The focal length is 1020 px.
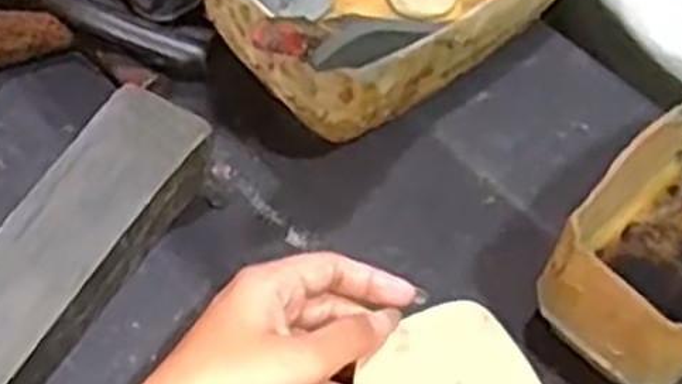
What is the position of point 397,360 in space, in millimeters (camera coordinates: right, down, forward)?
(23, 69, 418)

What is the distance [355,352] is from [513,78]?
0.193m

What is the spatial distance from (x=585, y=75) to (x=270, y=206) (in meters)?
0.177

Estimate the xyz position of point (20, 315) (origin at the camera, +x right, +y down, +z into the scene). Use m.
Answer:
(-0.130, 0.050, 0.406)

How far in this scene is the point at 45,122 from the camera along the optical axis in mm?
520

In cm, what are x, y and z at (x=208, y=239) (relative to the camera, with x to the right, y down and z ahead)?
(-6.5, 2.3, 49.2)

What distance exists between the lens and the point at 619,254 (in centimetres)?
47.0

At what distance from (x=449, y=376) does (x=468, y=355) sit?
13 millimetres

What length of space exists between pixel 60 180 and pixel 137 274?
55 millimetres

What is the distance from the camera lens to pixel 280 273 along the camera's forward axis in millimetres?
405

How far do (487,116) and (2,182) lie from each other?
24.3 centimetres

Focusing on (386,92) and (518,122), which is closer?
(386,92)

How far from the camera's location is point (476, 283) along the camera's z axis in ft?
1.630

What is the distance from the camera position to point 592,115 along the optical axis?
20.38 inches

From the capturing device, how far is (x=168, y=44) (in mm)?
541

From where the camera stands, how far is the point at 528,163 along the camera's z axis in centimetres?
50.3

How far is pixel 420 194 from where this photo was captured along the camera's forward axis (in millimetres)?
509

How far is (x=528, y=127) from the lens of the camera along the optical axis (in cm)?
51.3

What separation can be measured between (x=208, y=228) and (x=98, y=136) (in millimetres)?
75

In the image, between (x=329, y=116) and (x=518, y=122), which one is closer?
(x=329, y=116)
